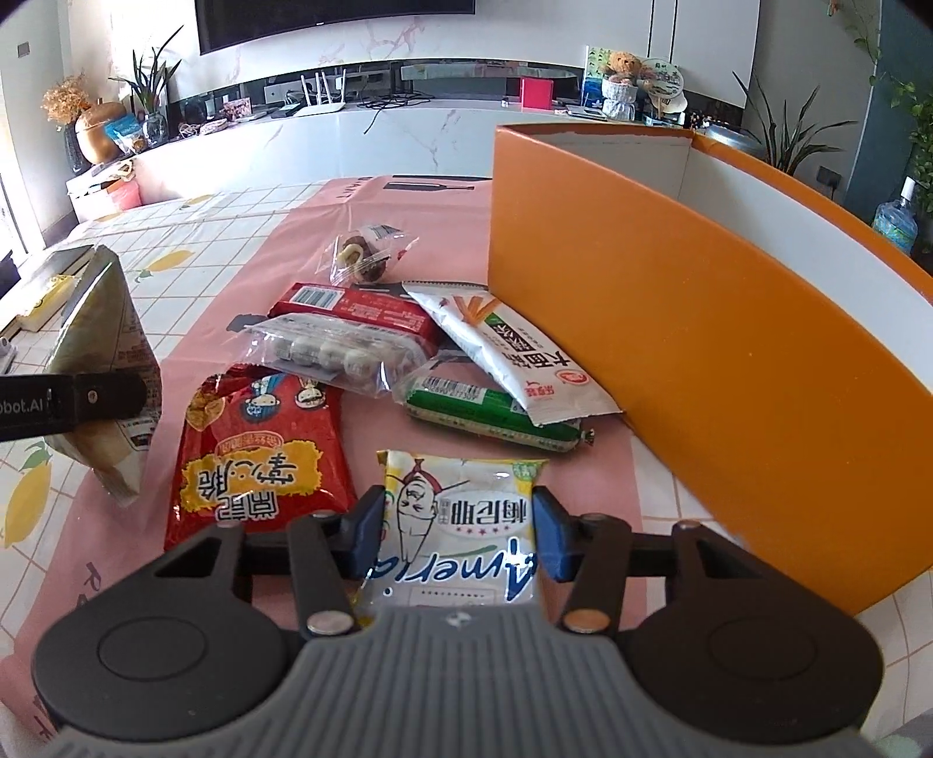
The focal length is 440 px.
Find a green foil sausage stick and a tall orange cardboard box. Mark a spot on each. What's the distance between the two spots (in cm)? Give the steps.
Green foil sausage stick: at (484, 411), depth ≈ 19.8 cm
Tall orange cardboard box: at (759, 335), depth ≈ 13.2 cm
Offset across the image ≈ 10.3 cm
Depth offset = 19.8 - 13.2 = 6.6 cm
Total distance = √(offset across the image² + depth offset²) = √(10.3² + 6.6²) = 12.2 cm
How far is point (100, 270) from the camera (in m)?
0.125
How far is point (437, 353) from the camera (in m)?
0.245
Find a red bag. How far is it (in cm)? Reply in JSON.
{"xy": [260, 453], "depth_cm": 17.3}
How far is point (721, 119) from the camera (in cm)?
137.1
